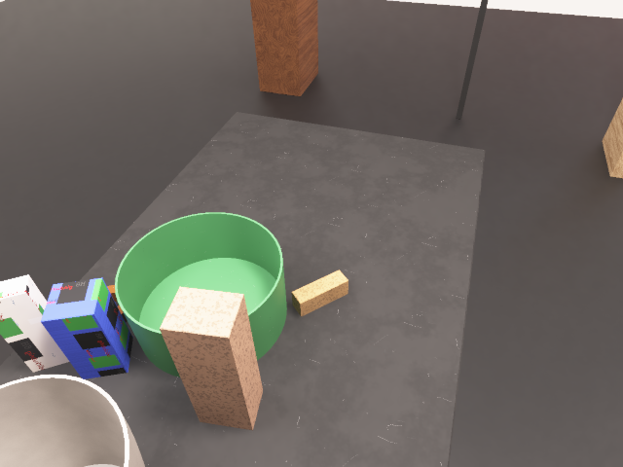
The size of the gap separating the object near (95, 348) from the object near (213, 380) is 11.1 cm.
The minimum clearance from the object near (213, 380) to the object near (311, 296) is 11.7 cm.
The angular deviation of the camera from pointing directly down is 47 degrees.
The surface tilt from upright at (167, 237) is 0 degrees.
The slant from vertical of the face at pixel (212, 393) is 0 degrees.
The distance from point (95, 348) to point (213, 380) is 17.4 cm.
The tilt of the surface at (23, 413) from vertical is 5 degrees.
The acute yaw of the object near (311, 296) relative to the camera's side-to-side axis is 31 degrees.
